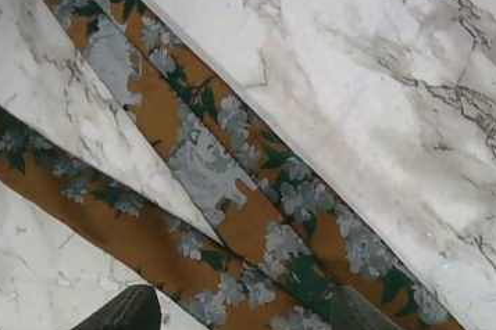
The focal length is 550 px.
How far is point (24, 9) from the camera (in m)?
0.293
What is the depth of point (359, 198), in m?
0.230
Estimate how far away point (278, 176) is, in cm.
23.7
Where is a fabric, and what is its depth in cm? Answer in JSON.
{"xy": [256, 286], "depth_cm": 22.8}
